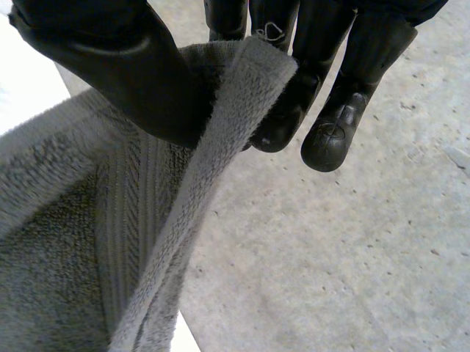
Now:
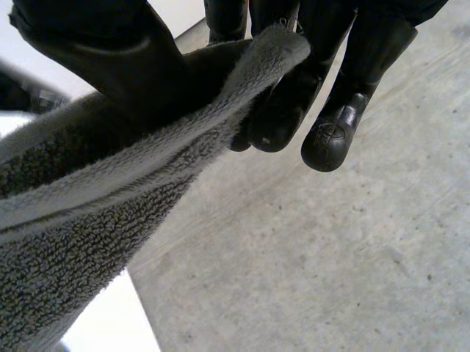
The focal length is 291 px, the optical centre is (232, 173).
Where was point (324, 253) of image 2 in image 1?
[365, 163]
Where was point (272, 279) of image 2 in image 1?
[298, 199]
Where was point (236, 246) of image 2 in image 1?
[252, 163]
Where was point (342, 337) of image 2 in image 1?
[389, 262]
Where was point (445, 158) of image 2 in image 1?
out of view
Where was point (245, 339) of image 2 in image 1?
[267, 270]
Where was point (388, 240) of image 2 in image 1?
[449, 141]
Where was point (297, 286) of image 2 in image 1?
[331, 205]
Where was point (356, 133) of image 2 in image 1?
hidden
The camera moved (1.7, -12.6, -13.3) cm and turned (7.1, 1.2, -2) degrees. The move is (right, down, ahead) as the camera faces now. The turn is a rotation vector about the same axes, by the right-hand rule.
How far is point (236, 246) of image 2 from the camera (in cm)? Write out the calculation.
In image 1: (252, 163)
Lens distortion: small
Corrected for the turn = (252, 163) rotated by (-7.1, -1.2, 2) degrees = (246, 200)
Parallax in y = 200 − 246 = -46 px
Pixels from centre = 200 − 173 = 27 px
Depth = (focal length × move down − pixels from centre × move ahead) ÷ parallax = (291 × (-12.6) − 27 × (-13.3)) ÷ (-46) = (-3666.6 − (-359.1)) ÷ (-46) = -3307.5 ÷ (-46) = 71.9 cm
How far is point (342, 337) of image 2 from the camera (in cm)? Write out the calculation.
In image 1: (389, 262)
Lens distortion: small
Corrected for the turn = (389, 262) rotated by (-7.1, -1.2, 2) degrees = (385, 308)
Parallax in x = 385 − 342 = 43 px
Pixels from centre = 385 − 232 = 153 px
Depth = (focal length × move right − pixels from centre × move ahead) ÷ parallax = (291 × 1.7 − 153 × (-13.3)) ÷ 43 = (494.7 − (-2034.9)) ÷ 43 = 2529.6 ÷ 43 = 58.8 cm
